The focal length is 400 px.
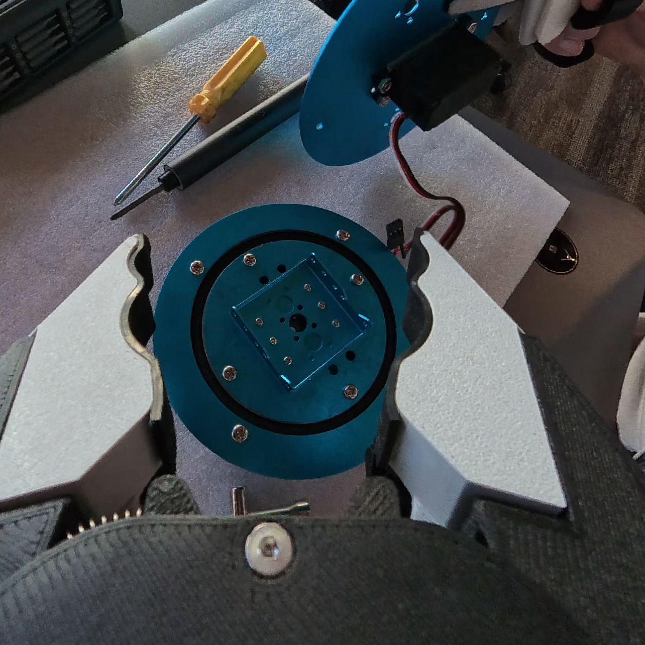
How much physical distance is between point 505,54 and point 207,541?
1.792 metres

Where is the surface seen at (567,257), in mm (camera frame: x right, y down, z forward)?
(155, -45, 273)

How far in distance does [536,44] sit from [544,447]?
0.287 meters

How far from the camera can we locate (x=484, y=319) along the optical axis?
0.097 m

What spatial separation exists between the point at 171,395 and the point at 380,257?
0.359ft

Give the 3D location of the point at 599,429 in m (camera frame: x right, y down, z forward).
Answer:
(0.046, 0.017, 0.076)

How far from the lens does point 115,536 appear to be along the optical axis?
0.175 ft

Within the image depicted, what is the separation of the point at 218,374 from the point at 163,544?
0.365 feet

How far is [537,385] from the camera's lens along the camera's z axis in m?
0.083

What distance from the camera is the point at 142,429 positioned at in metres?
0.070

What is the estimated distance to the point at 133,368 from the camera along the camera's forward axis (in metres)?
0.079

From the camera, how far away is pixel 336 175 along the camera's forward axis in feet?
0.792

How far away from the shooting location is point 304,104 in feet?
0.534

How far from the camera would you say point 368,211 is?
0.241m
